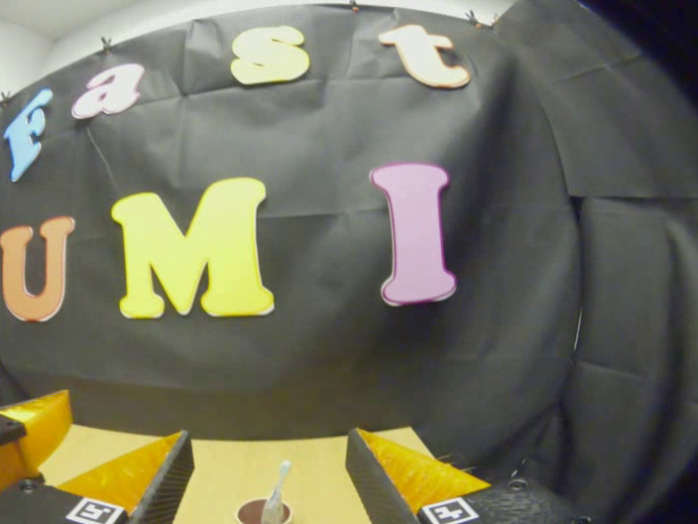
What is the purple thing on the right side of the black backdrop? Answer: It's a large cut-out letter I.
I'd like the distance from the camera to the surface at (228, 222). Measure in millimeters. Reply in plain English. Answer: Looks like 616 millimetres.
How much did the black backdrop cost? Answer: The photo can't tell us what the black backdrop cost.
Let me know the depth of the wooden desktop at pixel (222, 484). Measure in millimeters. Reply in plain English. Answer: Roughly 448 millimetres.
From the camera, how far is the surface at (278, 443)? Measure in millimeters. Reply in plain English. Answer: It's 633 millimetres away.
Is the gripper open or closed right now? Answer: It's open.
Estimate the distance from the camera to the surface at (95, 239). Measure in millimeters. Reply in plain English. Answer: It's roughly 579 millimetres from the lens.
